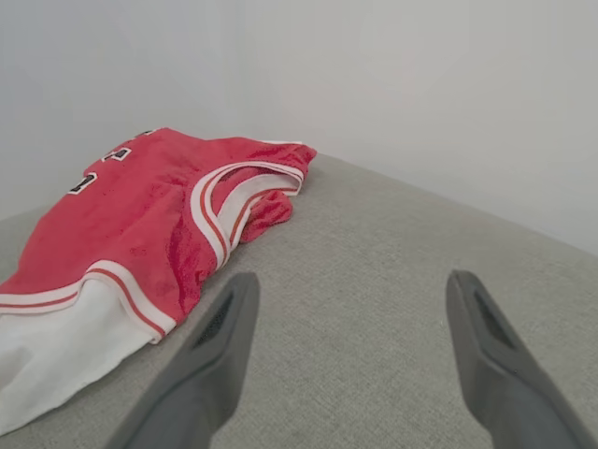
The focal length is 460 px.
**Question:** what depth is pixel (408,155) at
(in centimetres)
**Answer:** About 63.9 centimetres

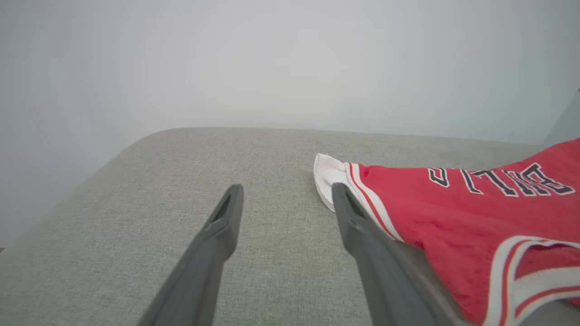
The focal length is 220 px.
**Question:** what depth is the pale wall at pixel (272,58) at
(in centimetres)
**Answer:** About 50.9 centimetres

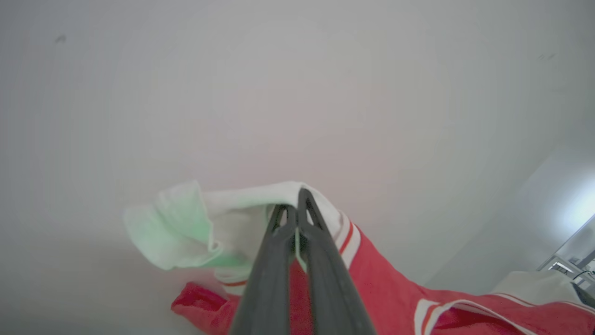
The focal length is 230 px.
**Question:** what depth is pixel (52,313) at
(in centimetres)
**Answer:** About 28.2 centimetres

